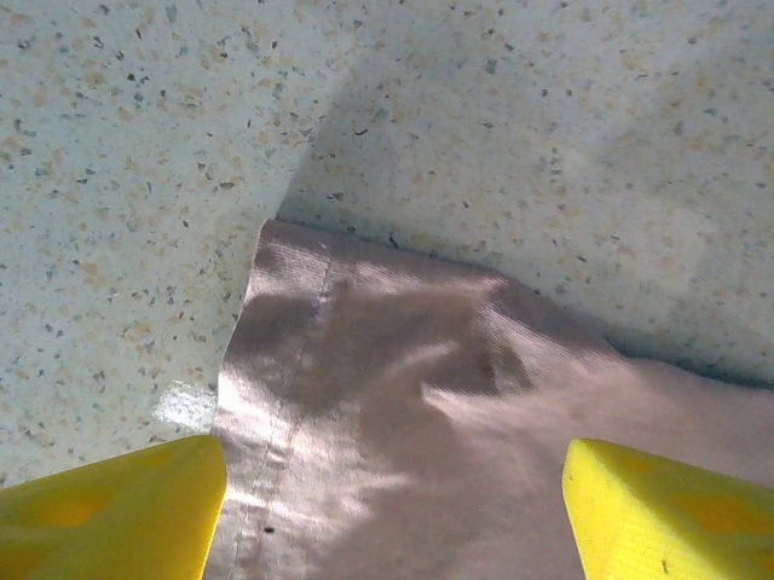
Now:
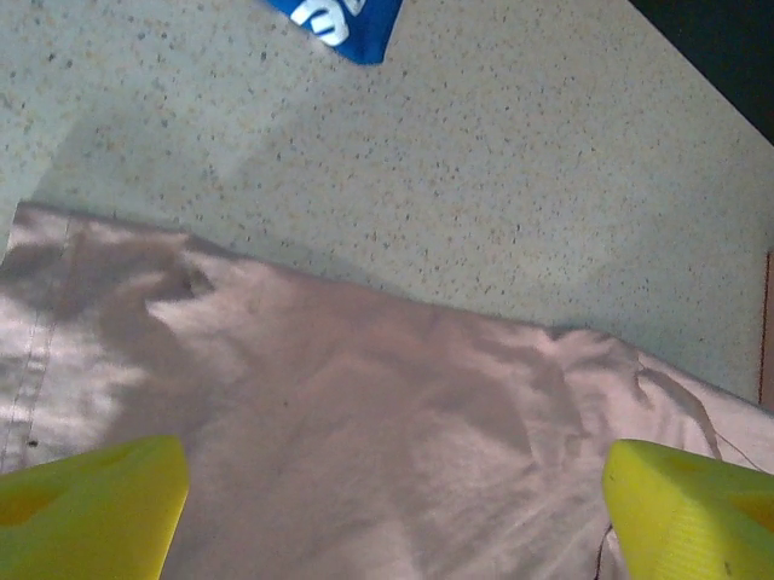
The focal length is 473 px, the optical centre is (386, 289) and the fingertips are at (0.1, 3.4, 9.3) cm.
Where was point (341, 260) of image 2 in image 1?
[729, 319]
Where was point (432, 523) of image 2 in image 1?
out of view
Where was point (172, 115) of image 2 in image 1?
[507, 49]
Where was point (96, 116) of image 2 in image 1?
[381, 59]
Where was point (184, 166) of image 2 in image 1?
[510, 149]
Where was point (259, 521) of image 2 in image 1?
out of view
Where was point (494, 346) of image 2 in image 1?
out of view
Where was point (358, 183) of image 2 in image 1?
out of view
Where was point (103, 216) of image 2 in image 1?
[374, 240]
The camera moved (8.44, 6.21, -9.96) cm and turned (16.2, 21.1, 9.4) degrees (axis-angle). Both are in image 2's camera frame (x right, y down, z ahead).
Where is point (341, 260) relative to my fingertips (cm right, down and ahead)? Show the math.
In image 1: (729, 319)
Lens distortion: small
Corrected for the turn = (729, 319) rotated by (-16.2, -21.1, -9.4) degrees = (530, 406)
Disparity in x = 530 - 341 = 189 px
Pixels from centre = 530 - 386 = 144 px
Depth = (focal length * move right - pixels from centre * move ahead) / disparity = (473 * 8.44 - 144 * (-9.96)) / 189 = (3992.12 - (-1434.24)) / 189 = 5426.36 / 189 = 28.7 cm
Right of the camera = (x - centre x) * depth / focal length = (341 - 386) * 28.7 / 473 = -2.7 cm
Down from the camera = (y - centre y) * depth / focal length = (260 - 289) * 28.7 / 473 = -1.8 cm
From the fingertips = (right, down, depth) - fingertips = (-2.7, -1.8, 28.7) - (0.1, 3.4, 9.3) = (-2.8, -5.2, 19.4) cm
Would closing now pinch that exact spot? no
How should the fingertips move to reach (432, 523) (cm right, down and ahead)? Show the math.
In image 1: out of view, so can't triangulate
Depth ~ 30.3 cm
Right of the camera ~ 2.9 cm
Down from the camera ~ 15.2 cm
From the fingertips = (right, down, depth) - fingertips = (2.9, 15.2, 30.3) - (0.1, 3.4, 9.3) = (2.8, 11.8, 21.0) cm
Would closing now pinch that exact spot? no
